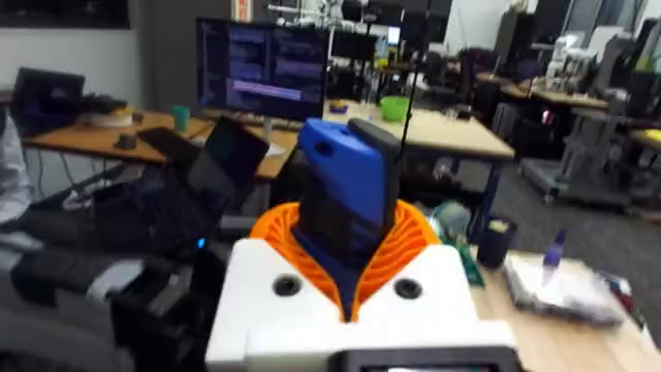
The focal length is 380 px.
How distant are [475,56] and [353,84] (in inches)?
83.60

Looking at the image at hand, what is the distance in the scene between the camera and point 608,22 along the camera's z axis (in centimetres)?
507.9

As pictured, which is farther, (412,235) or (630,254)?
(630,254)

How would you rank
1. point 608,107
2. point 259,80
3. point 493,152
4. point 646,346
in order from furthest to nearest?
1. point 608,107
2. point 493,152
3. point 259,80
4. point 646,346

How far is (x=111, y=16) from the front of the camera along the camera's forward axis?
2.652 meters

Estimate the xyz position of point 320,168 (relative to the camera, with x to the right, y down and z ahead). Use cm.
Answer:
(-0.6, -0.5, 15.9)

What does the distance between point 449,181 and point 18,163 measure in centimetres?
194.6

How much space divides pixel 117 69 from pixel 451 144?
245.9 centimetres

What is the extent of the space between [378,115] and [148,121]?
1.358 metres

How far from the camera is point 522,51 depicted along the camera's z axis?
522.1 centimetres

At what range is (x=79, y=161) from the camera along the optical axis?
2.777 meters

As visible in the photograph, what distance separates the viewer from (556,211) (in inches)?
114.48

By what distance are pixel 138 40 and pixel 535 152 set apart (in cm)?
380.8

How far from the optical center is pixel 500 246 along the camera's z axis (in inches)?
32.79

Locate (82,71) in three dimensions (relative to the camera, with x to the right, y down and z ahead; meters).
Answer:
(-1.669, -0.720, 2.489)

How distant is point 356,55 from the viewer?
4.526m

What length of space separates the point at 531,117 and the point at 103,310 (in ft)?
14.530

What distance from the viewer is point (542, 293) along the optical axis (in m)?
0.731

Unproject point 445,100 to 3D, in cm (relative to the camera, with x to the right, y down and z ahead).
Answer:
(140.3, -101.5, 479.2)

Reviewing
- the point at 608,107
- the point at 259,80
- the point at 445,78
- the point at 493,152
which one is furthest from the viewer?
the point at 445,78

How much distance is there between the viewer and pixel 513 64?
5.202 meters

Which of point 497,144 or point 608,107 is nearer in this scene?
point 497,144

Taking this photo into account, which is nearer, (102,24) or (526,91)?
(102,24)
